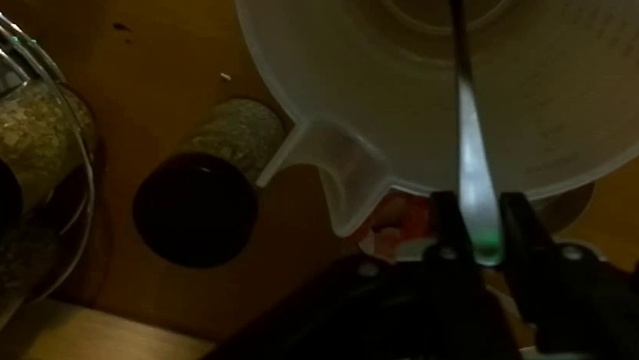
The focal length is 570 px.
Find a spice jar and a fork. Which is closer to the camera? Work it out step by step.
Spice jar: at (194, 209), depth ≈ 21.6 cm
Fork: at (476, 190), depth ≈ 16.6 cm
Compare the depths: 16.6 < 21.6
Closer: fork
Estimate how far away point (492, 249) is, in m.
0.154
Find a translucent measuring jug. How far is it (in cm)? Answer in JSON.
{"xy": [600, 56], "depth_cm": 20.4}
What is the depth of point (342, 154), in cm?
18.5
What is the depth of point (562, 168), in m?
0.182
